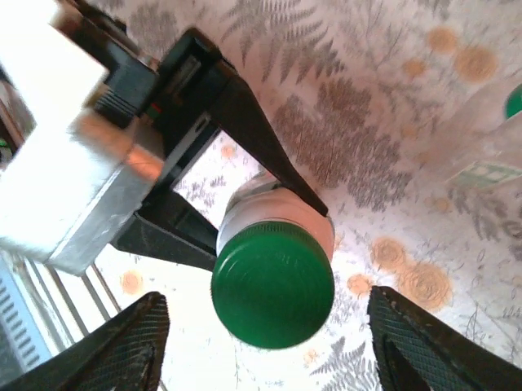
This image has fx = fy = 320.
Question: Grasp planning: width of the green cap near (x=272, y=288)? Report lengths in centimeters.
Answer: 3.7

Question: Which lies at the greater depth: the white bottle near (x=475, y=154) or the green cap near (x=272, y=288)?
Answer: white bottle

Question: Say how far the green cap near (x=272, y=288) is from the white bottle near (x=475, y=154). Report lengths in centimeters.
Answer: 19.2

